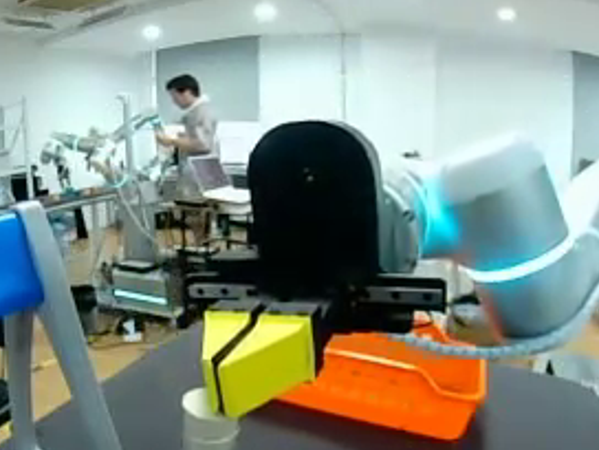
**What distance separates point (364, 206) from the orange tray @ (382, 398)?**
Measured in 3D, the distance from point (364, 206) to the orange tray @ (382, 398) is 0.33 m.

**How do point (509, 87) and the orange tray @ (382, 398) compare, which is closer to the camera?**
Looking at point (509, 87) and the orange tray @ (382, 398), what sits nearer the lens is the orange tray @ (382, 398).

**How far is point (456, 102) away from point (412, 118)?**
The real-world distance between point (456, 102) and point (412, 118) is approximately 0.56 m.

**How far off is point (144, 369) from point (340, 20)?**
The distance of point (340, 20) from point (144, 369) is about 5.04 m.

